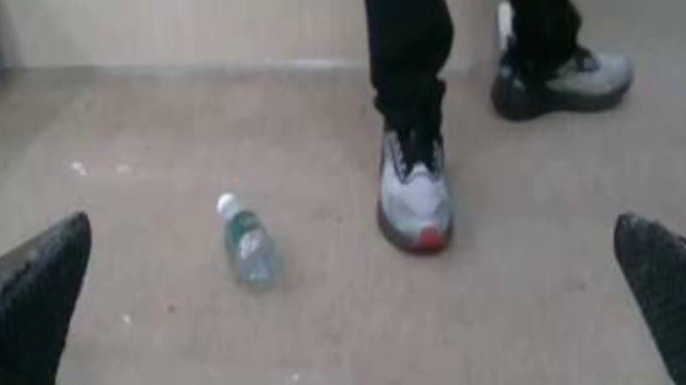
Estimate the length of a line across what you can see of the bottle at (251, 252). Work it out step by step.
Actual span ≈ 15.0 cm
Edges: (233, 196), (264, 290)
Apparent span = sqrt((264 - 233)^2 + (290 - 196)^2) = 99 px
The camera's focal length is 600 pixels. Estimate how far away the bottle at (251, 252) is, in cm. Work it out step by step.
Distance from the camera = focal length * actual span / apparent span = 600 * 15.0 / 99 = 90.9 cm
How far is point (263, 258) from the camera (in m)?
0.864
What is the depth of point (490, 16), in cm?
137.4
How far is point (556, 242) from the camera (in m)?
0.875
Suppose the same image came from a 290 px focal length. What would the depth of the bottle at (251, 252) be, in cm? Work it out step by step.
Distance from the camera = focal length * actual span / apparent span = 290 * 15.0 / 99 = 43.9 cm
